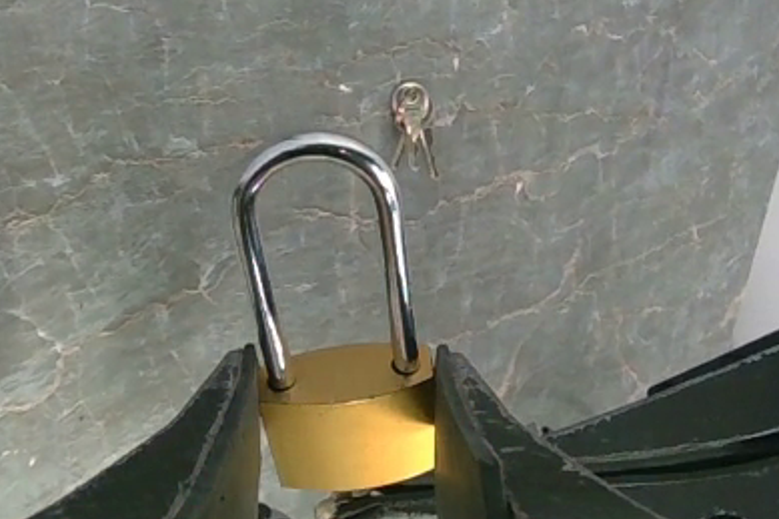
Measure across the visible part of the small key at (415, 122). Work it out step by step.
Physical size: about 3.3 cm
Opposite edges: (415, 81), (415, 163)
Size in the image = 163 - 81 = 82 px
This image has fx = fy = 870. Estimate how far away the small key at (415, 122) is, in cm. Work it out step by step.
Depth = focal length * physical size / size in the image = 870 * 3.3 / 82 = 35.0 cm
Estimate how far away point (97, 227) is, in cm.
26.3
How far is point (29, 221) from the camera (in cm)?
24.8
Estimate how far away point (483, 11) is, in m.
0.352
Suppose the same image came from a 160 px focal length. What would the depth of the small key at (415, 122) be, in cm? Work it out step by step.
Depth = focal length * physical size / size in the image = 160 * 3.3 / 82 = 6.4 cm
